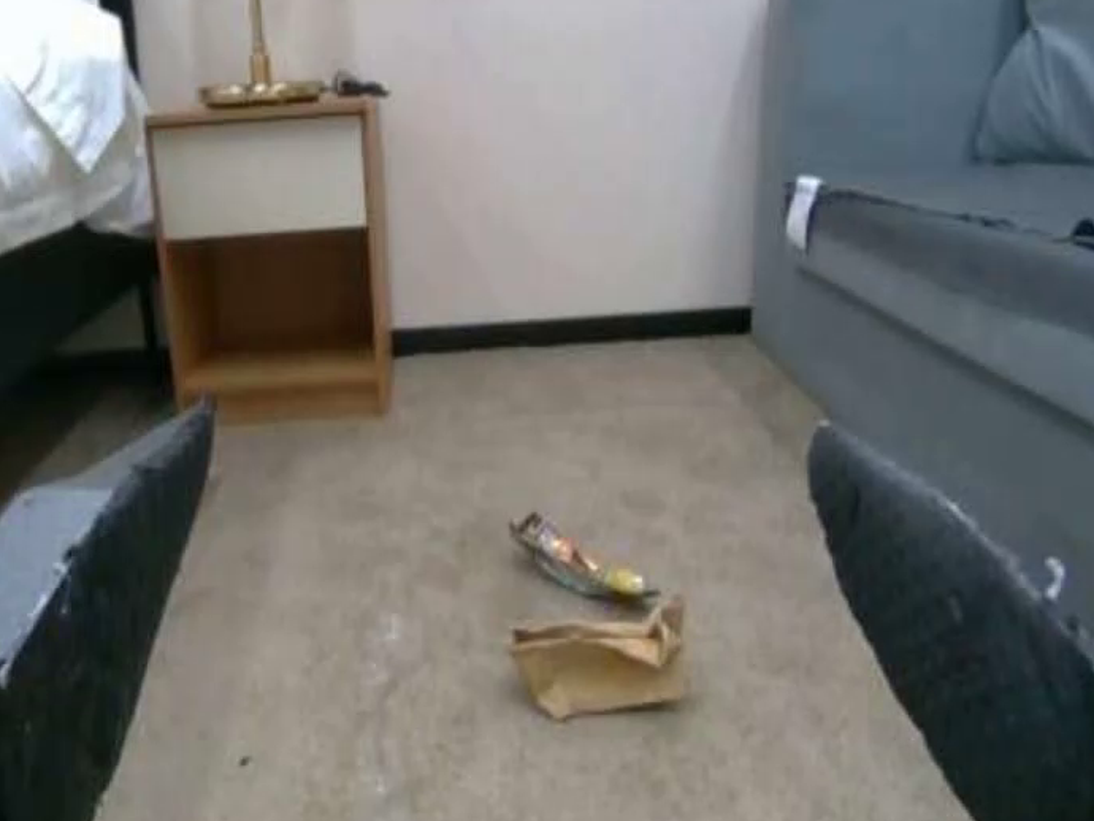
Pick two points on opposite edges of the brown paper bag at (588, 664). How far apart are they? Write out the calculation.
Physical size ≈ 16.3 cm
Opposite edges: (522, 677), (681, 648)
Size in the image = √((681 − 522)² + (677 − 648)²) = 162 px
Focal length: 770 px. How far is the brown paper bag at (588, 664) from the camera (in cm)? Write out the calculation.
Depth = focal length × physical size ÷ size in the image = 770 × 16.3 ÷ 162 = 77.5 cm
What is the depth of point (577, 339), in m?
1.80
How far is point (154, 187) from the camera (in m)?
1.37
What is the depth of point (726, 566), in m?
1.01
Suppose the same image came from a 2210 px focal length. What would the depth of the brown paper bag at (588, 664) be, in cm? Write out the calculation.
Depth = focal length × physical size ÷ size in the image = 2210 × 16.3 ÷ 162 = 222.4 cm
